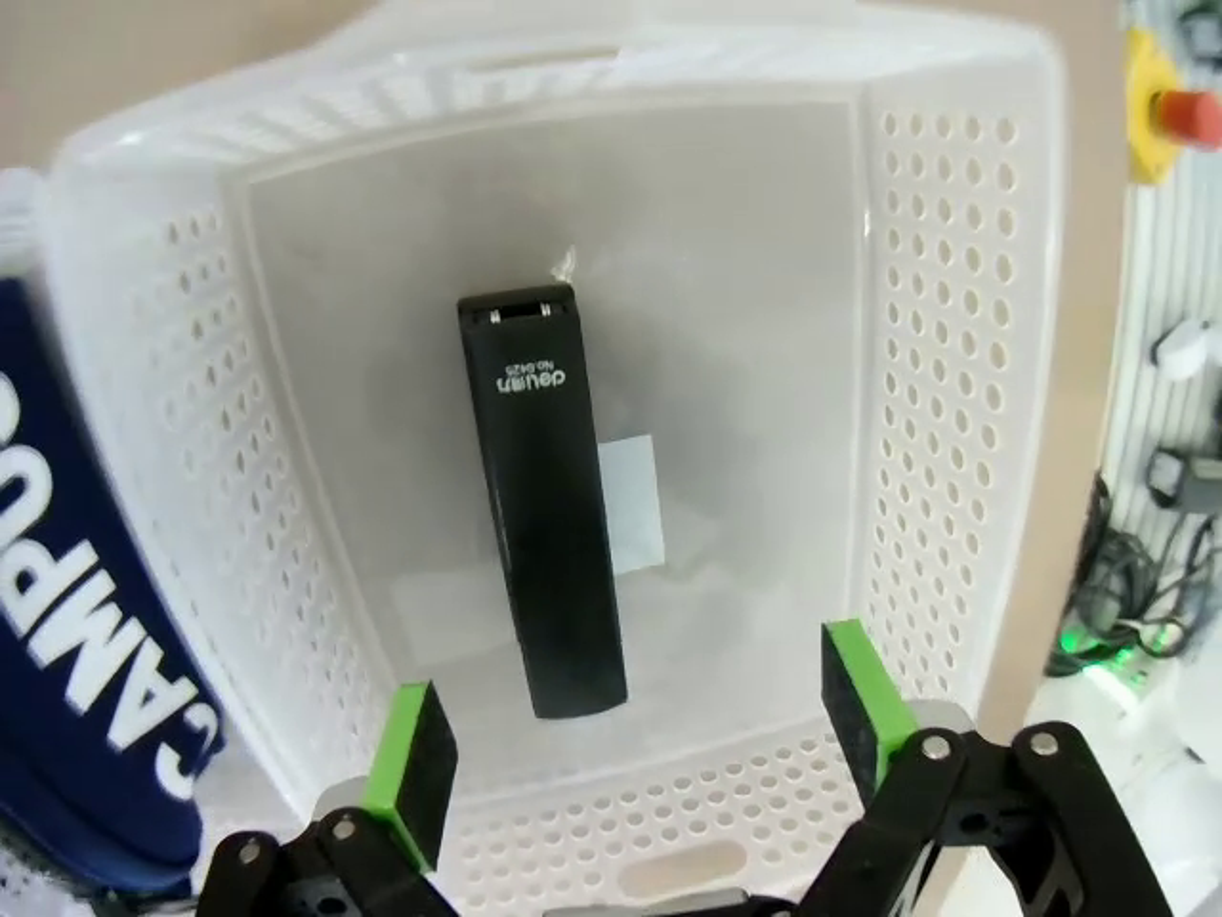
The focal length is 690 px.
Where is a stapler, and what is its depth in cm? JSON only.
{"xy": [543, 509], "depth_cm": 19.1}
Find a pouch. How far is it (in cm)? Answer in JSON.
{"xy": [77, 631], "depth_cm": 16.7}
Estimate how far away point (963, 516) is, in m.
0.19
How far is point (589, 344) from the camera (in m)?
0.21
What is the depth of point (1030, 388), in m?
0.15
